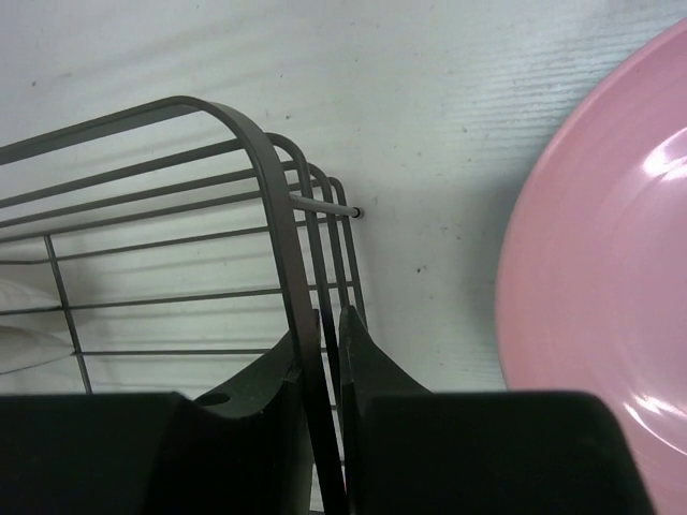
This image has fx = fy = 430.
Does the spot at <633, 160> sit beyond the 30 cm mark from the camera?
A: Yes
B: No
B
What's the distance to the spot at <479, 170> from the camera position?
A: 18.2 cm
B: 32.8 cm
A
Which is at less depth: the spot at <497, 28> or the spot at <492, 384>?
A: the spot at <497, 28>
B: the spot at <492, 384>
A
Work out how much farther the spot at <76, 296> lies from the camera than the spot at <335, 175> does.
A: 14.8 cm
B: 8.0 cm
B
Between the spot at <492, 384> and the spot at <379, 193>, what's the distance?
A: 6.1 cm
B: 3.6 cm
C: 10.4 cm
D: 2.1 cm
C
